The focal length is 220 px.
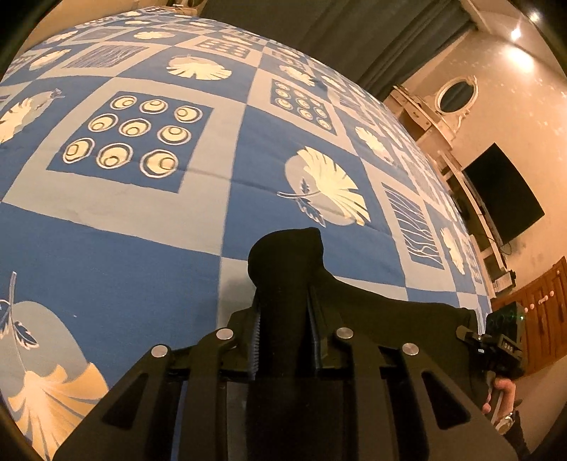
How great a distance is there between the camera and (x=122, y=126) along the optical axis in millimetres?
153

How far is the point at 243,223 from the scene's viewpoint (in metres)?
0.169

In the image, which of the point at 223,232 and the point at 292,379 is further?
the point at 223,232

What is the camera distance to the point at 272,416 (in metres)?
0.072

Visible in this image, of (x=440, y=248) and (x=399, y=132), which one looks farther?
(x=399, y=132)

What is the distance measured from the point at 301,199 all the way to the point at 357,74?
299.2 centimetres

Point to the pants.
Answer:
(372, 304)

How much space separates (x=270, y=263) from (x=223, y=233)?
6.4 cm

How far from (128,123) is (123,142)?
1.33 inches

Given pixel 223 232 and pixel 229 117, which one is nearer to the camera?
pixel 223 232

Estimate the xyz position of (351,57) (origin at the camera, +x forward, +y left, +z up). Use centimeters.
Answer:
(193.5, -85.1, 225.7)

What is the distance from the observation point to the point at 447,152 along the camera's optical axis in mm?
1710

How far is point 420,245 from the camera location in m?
0.323

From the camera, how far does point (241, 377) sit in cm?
6.1

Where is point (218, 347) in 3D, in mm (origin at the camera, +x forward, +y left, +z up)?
(68, 23, -39)

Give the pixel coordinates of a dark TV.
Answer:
[503,191]

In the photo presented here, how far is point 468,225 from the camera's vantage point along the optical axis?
1.319 meters

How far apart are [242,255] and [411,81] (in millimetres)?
3532

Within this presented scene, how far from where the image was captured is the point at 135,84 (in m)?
0.191
